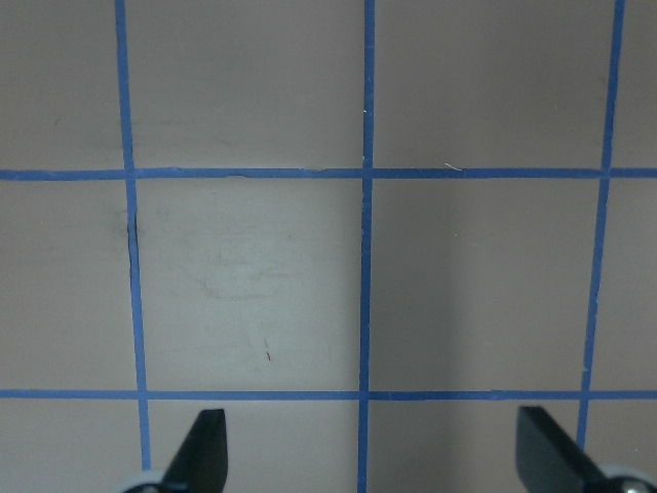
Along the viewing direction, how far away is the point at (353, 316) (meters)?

about 0.502 m

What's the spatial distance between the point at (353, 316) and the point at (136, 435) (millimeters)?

about 275 mm

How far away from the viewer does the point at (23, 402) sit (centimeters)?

about 51.6 cm

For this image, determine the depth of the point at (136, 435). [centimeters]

about 52.2 cm

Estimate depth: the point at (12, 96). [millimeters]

about 469 mm

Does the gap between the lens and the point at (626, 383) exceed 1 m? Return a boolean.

false

